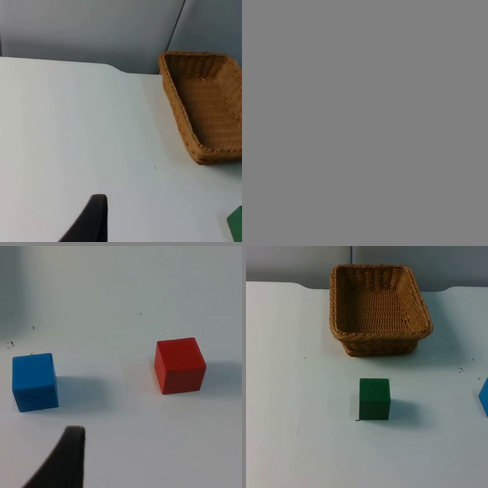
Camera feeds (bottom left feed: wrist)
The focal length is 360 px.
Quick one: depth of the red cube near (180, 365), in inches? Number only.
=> 17
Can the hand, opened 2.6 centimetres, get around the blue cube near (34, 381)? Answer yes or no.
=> no
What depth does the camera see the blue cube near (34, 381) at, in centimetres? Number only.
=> 42
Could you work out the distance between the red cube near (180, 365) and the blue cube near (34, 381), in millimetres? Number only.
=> 172
